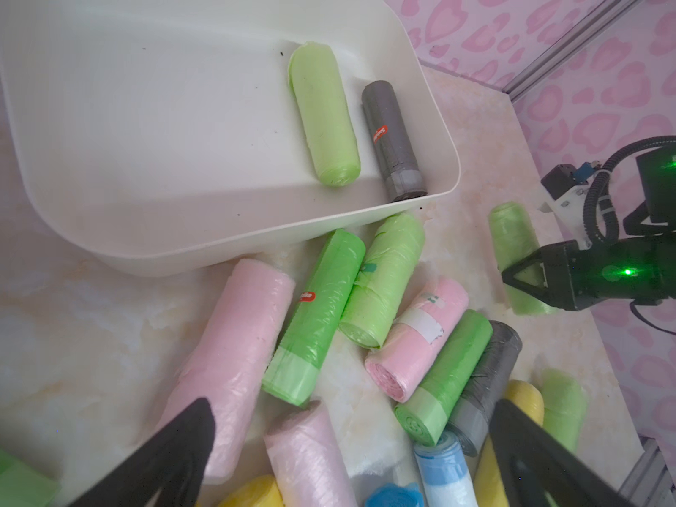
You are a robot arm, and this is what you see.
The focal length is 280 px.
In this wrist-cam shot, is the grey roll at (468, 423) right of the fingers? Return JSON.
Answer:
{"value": true}
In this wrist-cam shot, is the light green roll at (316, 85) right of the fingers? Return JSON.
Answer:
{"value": false}
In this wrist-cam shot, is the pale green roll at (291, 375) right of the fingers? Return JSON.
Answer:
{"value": false}
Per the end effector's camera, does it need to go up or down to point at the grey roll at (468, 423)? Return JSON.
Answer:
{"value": "down"}
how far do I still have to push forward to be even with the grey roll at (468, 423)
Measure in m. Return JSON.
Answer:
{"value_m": 0.115}
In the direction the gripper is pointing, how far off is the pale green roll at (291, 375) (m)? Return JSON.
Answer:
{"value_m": 0.090}
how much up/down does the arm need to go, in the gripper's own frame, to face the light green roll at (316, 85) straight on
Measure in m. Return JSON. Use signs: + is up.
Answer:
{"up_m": 0.100}
